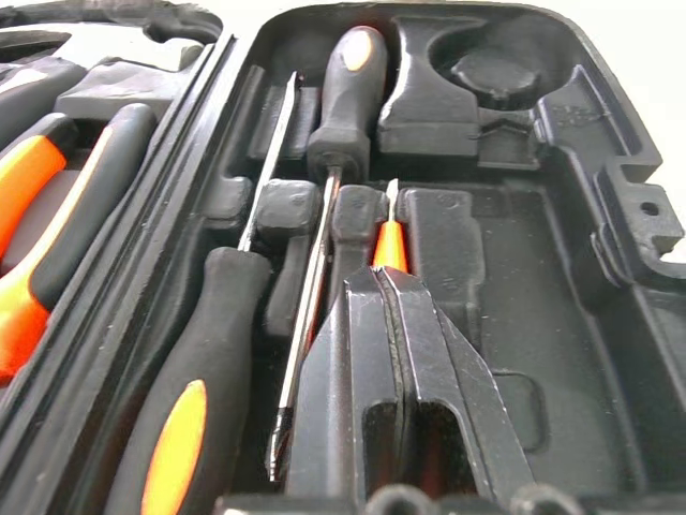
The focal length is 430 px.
What's the distance from my viewpoint to the point at (369, 136) (centimeters)? Format: JSON
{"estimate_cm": 14.8}

Is it the case that the point at (53, 409) lies farther from the camera than the point at (542, 269)? Format: JSON
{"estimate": false}

What's the distance to the point at (523, 431) from the camera position (centimeters)? Format: JSON
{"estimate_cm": 9.9}

Where along the depth axis is the point at (92, 102), counting from the camera (centimeters)? Format: JSON
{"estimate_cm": 16.3}

How far back from the lens is the point at (203, 190) (centimeters)? Format: JSON
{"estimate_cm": 13.2}

